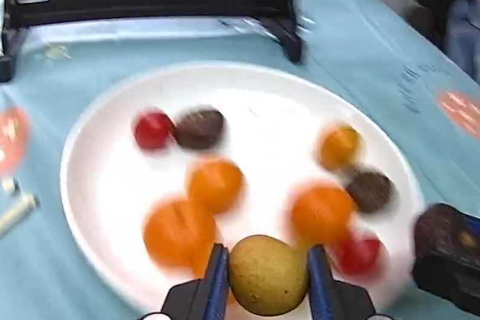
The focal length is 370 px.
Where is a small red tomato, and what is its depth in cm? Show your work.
Location: (152, 128)
Edges: (153, 111), (153, 150)
Size in the image = 150 - 111 = 39 px
Physical size: about 2.9 cm
Distance = focal length * physical size / size in the image = 370 * 2.9 / 39 = 27.5 cm
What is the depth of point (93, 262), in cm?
17.3
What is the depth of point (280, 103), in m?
0.350
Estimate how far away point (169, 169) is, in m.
0.274
